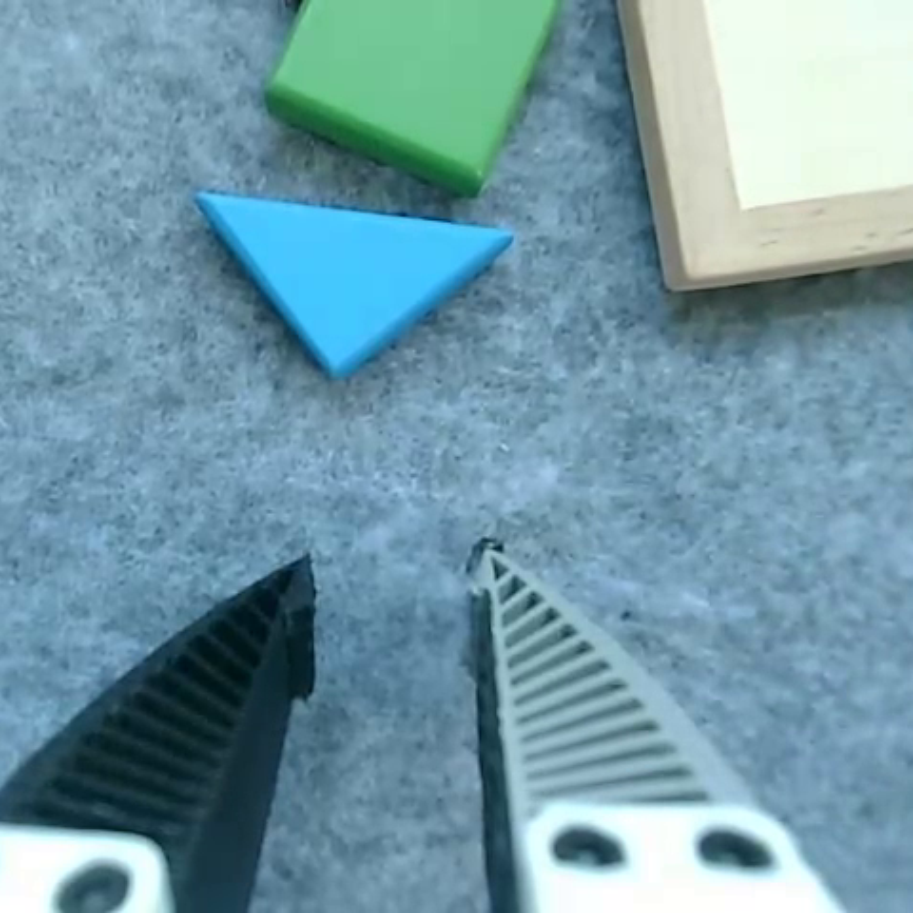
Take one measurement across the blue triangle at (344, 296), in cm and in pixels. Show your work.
Actual size: about 2.4 cm
Opposite edges: (334, 377), (355, 209)
Size in pixels = sqrt((355 - 334)^2 + (377 - 209)^2) = 169 px
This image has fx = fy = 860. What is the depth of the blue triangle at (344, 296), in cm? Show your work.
Distance = focal length * actual size / size in pixels = 860 * 2.4 / 169 = 12.2 cm
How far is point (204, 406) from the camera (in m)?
0.13
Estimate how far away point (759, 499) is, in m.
0.13
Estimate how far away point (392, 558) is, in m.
0.13
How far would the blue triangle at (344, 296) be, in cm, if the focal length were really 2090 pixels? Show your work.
Distance = focal length * actual size / size in pixels = 2090 * 2.4 / 169 = 29.7 cm
